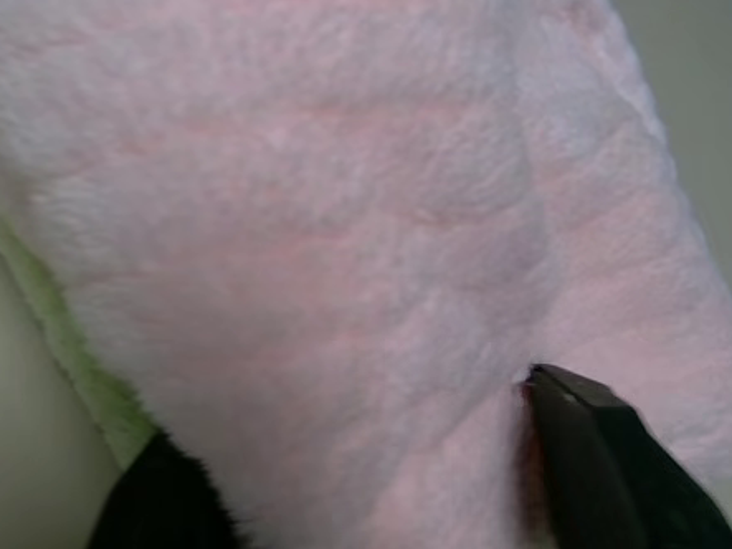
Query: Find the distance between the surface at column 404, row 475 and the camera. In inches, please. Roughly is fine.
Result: The surface at column 404, row 475 sits about 3 in away.
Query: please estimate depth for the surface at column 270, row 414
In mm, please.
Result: Roughly 80 mm.
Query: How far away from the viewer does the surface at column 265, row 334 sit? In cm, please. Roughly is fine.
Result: Close to 8 cm.
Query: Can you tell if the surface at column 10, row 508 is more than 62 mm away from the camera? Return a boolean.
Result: True
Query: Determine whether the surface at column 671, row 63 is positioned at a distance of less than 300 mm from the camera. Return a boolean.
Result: False
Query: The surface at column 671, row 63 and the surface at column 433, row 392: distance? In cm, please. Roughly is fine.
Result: About 53 cm, straight-line.
